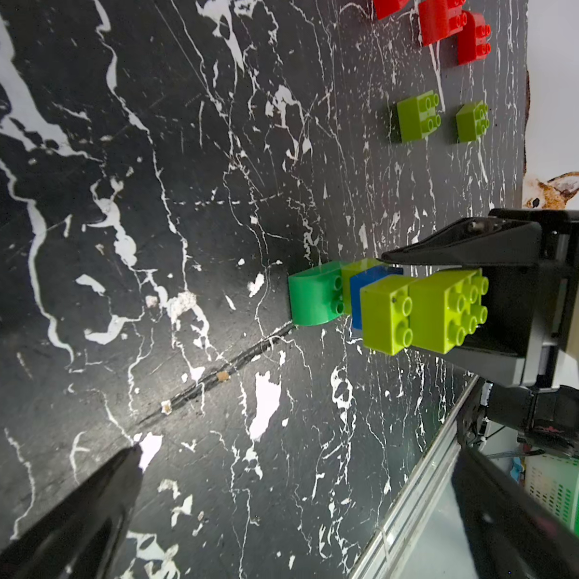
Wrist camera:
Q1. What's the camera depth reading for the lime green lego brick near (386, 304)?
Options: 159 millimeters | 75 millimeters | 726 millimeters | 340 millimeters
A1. 159 millimeters

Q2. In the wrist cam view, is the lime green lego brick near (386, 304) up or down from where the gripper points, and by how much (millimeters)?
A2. 7 millimeters up

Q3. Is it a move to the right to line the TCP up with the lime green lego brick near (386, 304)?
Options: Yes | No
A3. Yes

